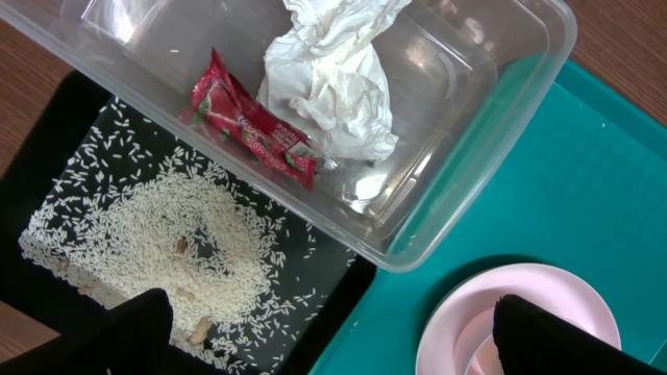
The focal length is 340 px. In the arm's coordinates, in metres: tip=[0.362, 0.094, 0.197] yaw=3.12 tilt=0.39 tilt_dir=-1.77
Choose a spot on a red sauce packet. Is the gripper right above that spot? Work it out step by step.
Red sauce packet: pixel (255, 124)
Where the gripper would land: (320, 232)
Offset right in the picture ≈ -0.048 m
Offset up in the picture ≈ 0.070 m
Picture right, in the arm's axes = (cos(yaw), sin(yaw)) = (cos(3.12), sin(3.12)) = (-1.000, 0.022)
Picture up, in the arm's axes = (-sin(yaw), cos(yaw)) = (-0.022, -1.000)
Move = offset right × picture right + offset up × picture up = -0.048 × (-1.000, 0.022) + 0.070 × (-0.022, -1.000) = (0.046, -0.071) m
Target = tip + move = (0.362, 0.094) + (0.046, -0.071) = (0.408, 0.023) m
Distance to move = √(0.046² + (-0.071)²) = 0.085 m
Lined up (within 0.02 m)? 0.085 ≥ 0.02, so no
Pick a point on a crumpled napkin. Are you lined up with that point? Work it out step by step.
Crumpled napkin: pixel (334, 89)
Where the gripper would land: (320, 232)
Offset right in the picture ≈ 0.011 m
Offset up in the picture ≈ 0.096 m
Picture right, in the arm's axes = (cos(yaw), sin(yaw)) = (cos(3.12), sin(3.12)) = (-1.000, 0.022)
Picture up, in the arm's axes = (-sin(yaw), cos(yaw)) = (-0.022, -1.000)
Move = offset right × picture right + offset up × picture up = 0.011 × (-1.000, 0.022) + 0.096 × (-0.022, -1.000) = (-0.013, -0.096) m
Target = tip + move = (0.362, 0.094) + (-0.013, -0.096) = (0.349, -0.002) m
Distance to move = √((-0.013)² + (-0.096)²) = 0.097 m
Lined up (within 0.02 m)? 0.097 ≥ 0.02, so no
